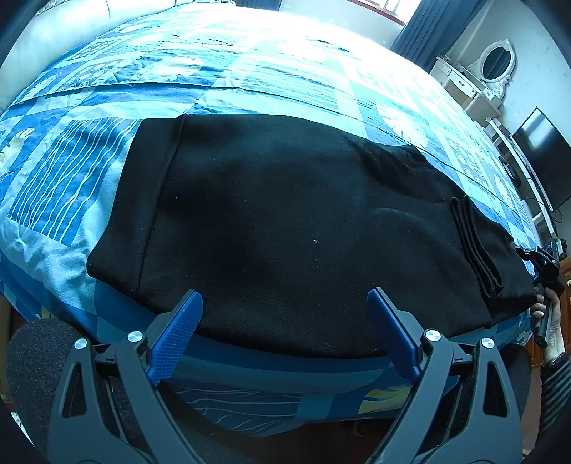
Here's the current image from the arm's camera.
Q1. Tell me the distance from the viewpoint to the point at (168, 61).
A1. 0.27 m

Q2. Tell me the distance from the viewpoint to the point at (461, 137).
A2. 0.46 m

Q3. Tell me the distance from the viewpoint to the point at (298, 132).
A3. 0.18 m

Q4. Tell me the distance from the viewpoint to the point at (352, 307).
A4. 0.13 m

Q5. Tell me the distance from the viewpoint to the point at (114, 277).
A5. 0.10 m

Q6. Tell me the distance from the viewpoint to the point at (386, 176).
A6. 0.20 m

